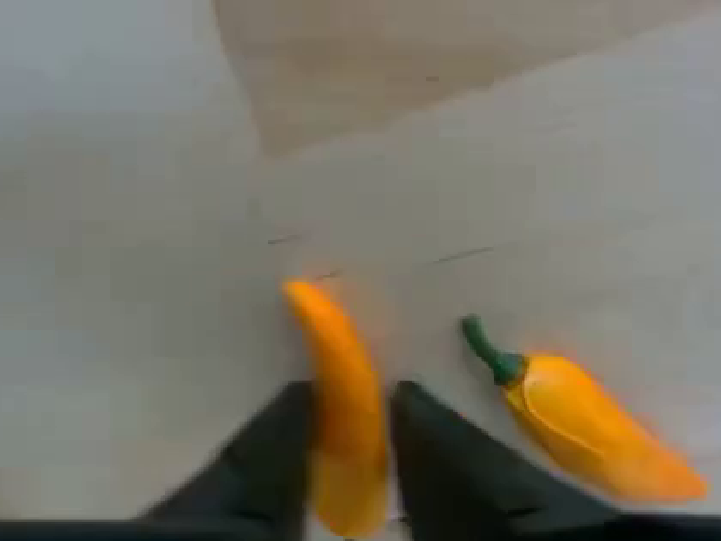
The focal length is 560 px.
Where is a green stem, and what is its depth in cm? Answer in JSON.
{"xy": [505, 363], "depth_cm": 10.4}
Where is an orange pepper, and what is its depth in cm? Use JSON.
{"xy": [598, 443], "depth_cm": 10.8}
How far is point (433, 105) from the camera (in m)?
0.08
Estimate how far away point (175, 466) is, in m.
0.13
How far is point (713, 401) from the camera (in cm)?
11.5
